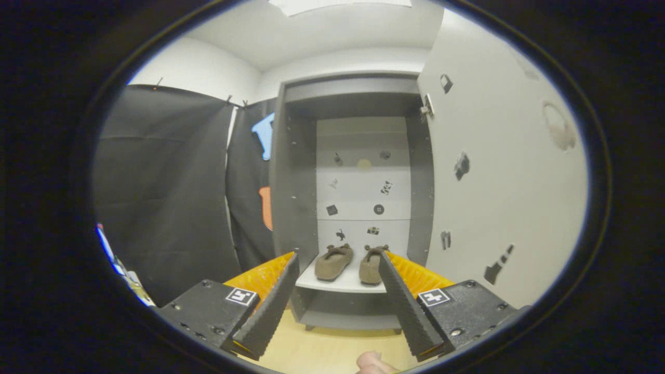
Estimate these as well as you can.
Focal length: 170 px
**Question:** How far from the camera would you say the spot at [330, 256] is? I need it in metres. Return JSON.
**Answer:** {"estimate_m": 0.445}

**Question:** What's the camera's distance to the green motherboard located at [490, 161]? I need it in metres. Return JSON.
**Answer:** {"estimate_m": null}

